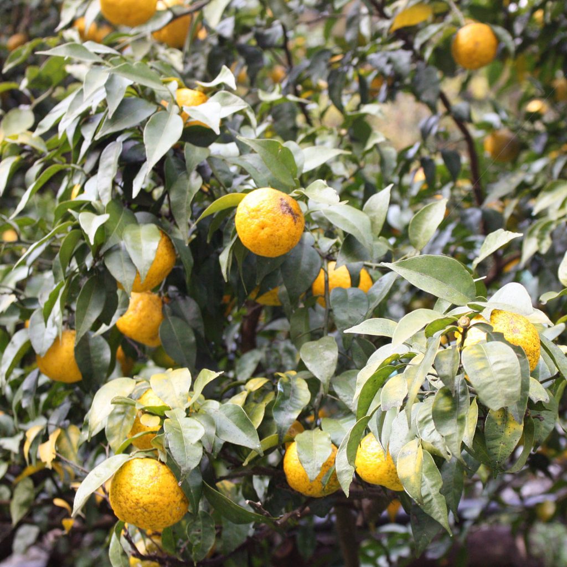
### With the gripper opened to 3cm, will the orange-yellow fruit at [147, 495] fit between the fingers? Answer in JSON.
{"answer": false}

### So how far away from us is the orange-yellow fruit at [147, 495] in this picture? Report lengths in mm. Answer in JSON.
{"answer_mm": 886}

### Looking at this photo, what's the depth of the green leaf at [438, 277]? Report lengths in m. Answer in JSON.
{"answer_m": 0.836}

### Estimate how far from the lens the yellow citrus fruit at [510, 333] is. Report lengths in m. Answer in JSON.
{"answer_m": 0.799}

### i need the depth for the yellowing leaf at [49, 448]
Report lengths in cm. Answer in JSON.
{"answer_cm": 114.9}

